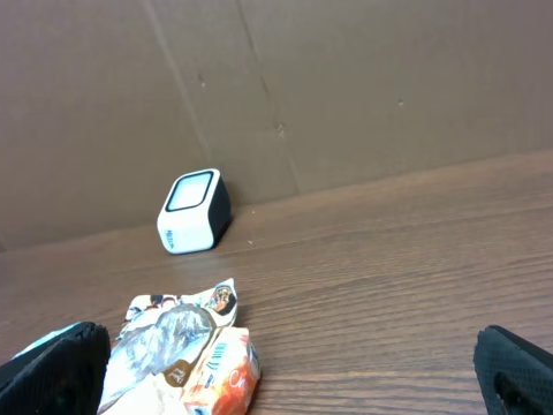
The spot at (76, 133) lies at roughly 722 millimeters from the camera.
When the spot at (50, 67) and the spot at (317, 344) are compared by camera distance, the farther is the spot at (50, 67).
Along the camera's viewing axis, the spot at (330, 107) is 583 millimeters out.
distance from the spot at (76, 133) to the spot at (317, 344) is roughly 621 millimeters
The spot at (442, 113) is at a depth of 546 millimeters.
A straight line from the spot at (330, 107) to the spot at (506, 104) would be 257 millimeters long.
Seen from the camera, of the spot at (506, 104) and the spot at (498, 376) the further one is the spot at (506, 104).
